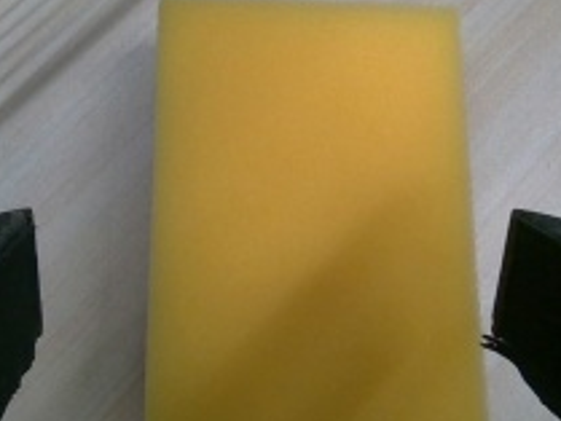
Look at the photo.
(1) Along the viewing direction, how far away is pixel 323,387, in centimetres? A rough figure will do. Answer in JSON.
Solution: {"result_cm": 12}
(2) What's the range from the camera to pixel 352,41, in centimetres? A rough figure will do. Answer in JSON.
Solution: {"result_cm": 13}
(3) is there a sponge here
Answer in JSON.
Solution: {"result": true}
